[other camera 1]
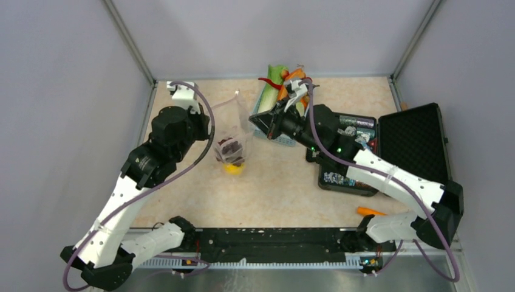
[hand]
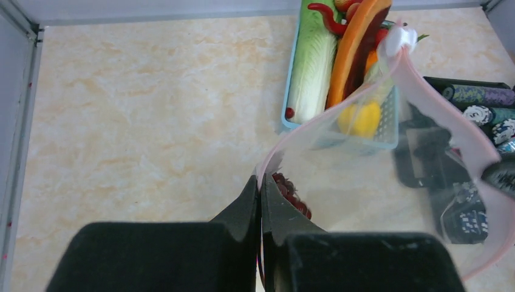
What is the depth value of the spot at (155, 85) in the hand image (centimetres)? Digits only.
53.8
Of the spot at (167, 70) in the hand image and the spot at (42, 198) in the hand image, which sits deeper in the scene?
spot at (167, 70) in the hand image
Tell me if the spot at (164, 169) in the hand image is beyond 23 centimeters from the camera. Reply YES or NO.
YES.
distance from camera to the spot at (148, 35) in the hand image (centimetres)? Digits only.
58.1
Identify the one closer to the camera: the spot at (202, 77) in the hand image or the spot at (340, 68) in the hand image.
spot at (340, 68) in the hand image
